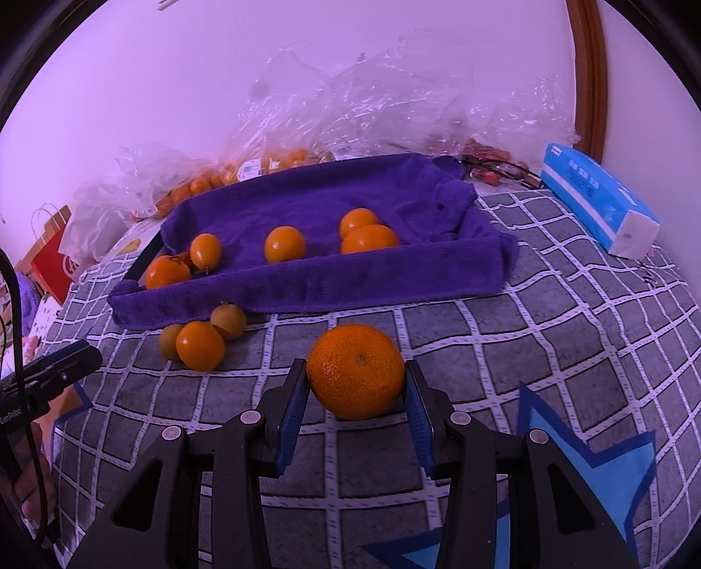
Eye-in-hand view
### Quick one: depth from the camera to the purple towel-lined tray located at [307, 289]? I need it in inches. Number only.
6.6

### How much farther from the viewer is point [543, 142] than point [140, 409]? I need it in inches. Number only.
7.1

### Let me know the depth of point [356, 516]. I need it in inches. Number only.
3.4

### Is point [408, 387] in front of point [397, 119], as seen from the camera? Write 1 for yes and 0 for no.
1

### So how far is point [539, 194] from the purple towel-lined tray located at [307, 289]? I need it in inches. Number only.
11.0

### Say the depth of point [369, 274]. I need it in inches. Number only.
6.4

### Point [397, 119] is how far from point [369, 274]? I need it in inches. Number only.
10.0

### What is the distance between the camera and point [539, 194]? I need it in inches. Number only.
9.6

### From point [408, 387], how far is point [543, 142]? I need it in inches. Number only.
18.1

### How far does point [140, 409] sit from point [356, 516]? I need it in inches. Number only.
6.2

